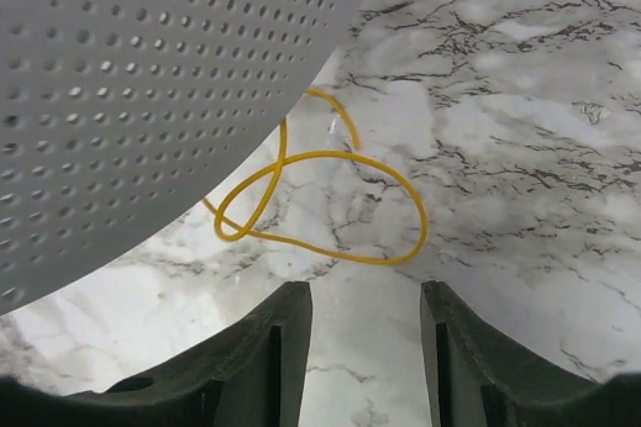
Operator question: is the white perforated spool on the right of the gripper? True or false? False
What's the camera's distance to the white perforated spool? [inches] Round it. 3 inches
